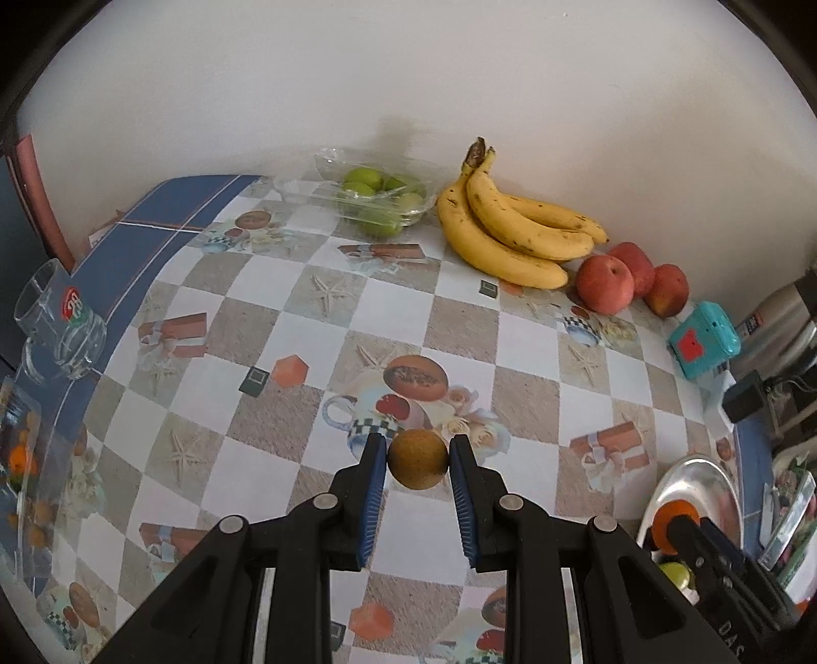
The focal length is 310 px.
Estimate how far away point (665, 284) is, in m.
0.33
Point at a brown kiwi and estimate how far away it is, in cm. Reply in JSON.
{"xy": [418, 459], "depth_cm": 11.6}
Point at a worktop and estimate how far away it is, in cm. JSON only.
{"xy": [459, 316], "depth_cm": 29.6}
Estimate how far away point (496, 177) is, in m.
0.37
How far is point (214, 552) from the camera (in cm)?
5.1
